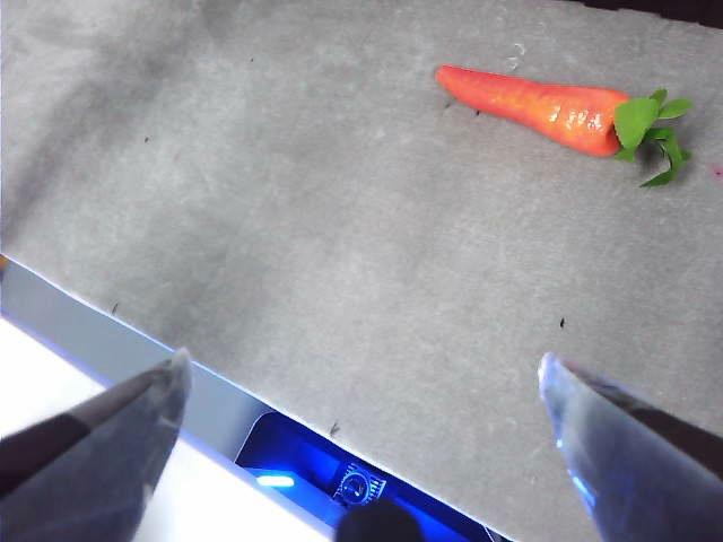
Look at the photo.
The estimated depth of the point at x=336, y=171 from the camera is 40 centimeters.
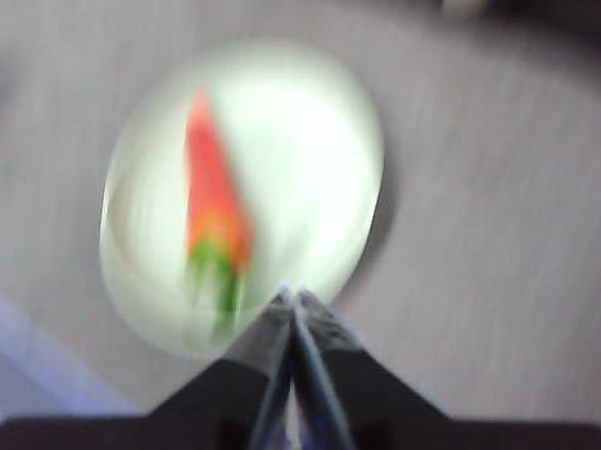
The estimated depth of the green plate at x=297, y=164 from the camera is 43 centimeters.
